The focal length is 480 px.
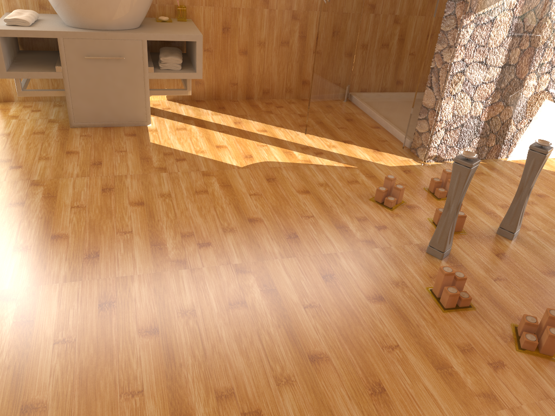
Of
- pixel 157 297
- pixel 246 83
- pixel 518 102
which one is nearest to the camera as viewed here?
pixel 157 297

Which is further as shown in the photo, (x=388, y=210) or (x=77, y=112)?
(x=77, y=112)

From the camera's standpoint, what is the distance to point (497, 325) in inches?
68.8

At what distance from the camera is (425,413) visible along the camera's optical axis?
1.40m

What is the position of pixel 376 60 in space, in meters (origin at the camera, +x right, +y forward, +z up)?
(0.79, 3.84, 1.18)

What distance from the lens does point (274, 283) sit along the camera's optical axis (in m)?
1.84

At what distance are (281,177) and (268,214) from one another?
399 millimetres

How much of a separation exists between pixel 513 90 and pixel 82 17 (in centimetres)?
251

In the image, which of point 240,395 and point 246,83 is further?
point 246,83

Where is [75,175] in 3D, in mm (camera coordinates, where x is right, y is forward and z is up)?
(-1027, 2438, 164)

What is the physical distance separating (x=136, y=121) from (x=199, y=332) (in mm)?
1851

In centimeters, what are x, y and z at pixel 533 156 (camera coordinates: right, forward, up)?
(111, 207, 22)

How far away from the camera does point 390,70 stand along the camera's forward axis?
12.9ft

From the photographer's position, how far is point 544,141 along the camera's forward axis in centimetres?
209

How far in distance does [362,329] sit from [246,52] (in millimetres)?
2467

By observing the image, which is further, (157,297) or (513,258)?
(513,258)

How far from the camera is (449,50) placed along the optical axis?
260cm

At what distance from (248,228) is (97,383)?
0.96 metres

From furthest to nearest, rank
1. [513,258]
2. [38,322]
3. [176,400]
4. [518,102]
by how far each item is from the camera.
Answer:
[518,102] > [513,258] > [38,322] > [176,400]

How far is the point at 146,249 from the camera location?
1960 millimetres

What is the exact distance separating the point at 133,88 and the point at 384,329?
2114 millimetres

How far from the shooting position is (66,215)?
212 cm

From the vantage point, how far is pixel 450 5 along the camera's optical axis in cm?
256
